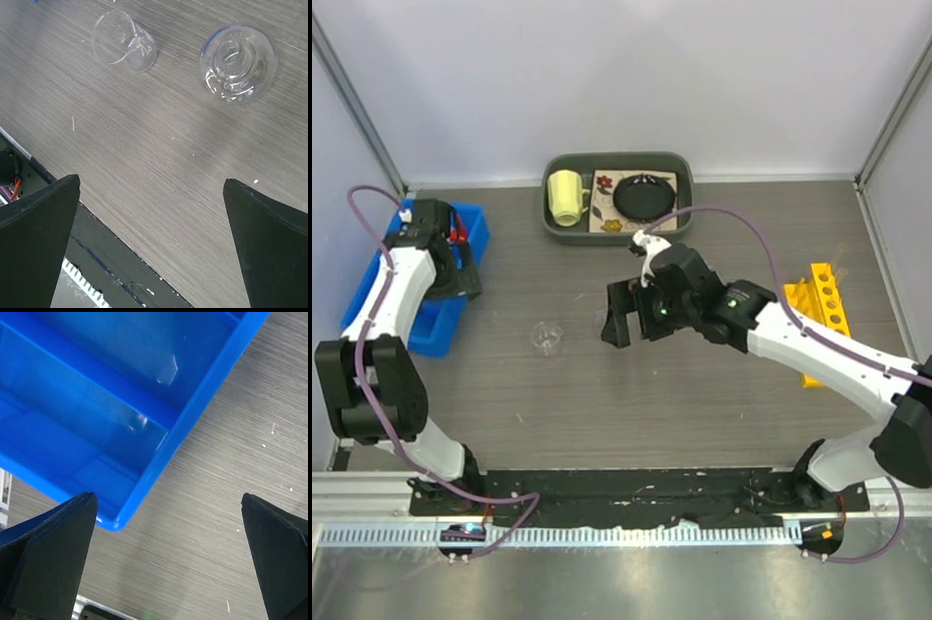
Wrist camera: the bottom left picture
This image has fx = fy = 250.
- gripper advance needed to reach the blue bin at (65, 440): 9.6 cm.
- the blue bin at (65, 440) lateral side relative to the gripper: Left.
